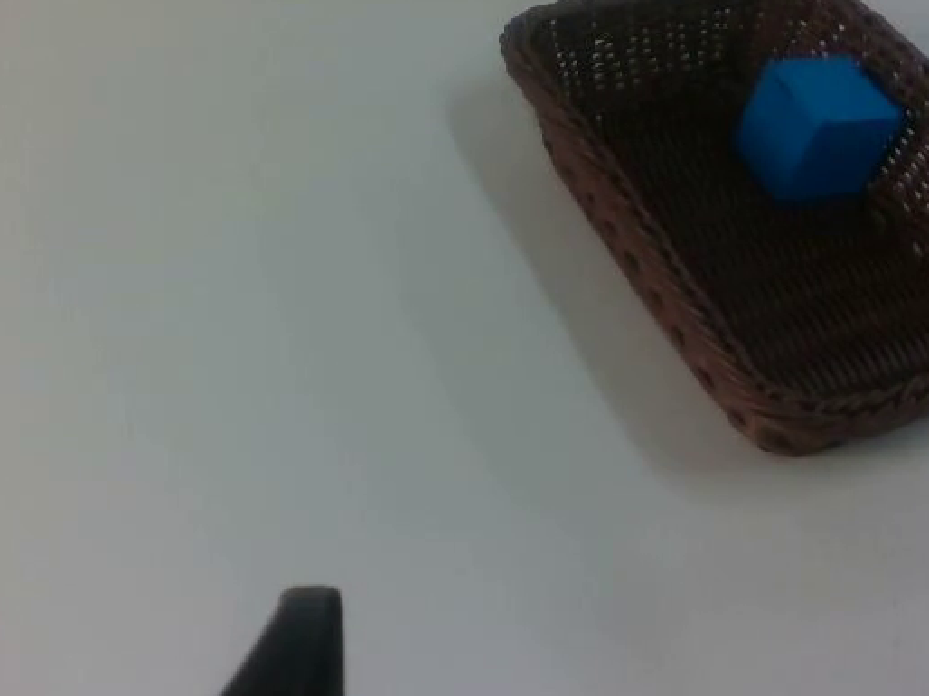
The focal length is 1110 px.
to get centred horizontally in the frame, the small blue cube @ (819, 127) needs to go left.
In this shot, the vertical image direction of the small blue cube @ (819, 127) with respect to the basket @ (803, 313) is up.
